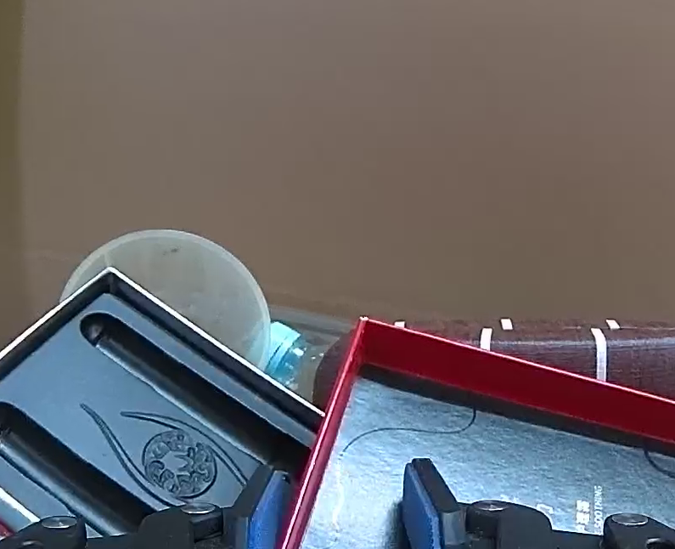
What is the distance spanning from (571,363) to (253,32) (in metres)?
0.226

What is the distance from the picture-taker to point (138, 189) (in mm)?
353

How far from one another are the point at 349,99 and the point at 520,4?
9.6cm

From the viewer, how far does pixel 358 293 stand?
0.330m

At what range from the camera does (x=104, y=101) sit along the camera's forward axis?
34.6 centimetres

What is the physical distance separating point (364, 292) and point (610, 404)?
0.175 metres

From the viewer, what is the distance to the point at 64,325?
0.666 feet

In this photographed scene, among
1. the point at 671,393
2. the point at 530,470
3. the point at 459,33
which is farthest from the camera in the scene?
the point at 459,33

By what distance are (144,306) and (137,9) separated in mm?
199

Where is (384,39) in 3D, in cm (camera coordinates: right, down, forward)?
(2.2, -11.4, 29.6)

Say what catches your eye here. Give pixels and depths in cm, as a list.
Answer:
- black moulded box tray [119,408]: 19.0 cm

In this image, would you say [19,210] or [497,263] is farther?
[19,210]

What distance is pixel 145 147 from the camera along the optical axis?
1.133 ft

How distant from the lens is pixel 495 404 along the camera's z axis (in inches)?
6.84

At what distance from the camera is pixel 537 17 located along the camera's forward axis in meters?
0.273

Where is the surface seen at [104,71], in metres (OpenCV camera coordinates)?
(-0.135, -0.119, 0.342)

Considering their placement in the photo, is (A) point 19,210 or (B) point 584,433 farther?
(A) point 19,210

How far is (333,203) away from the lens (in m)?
0.323
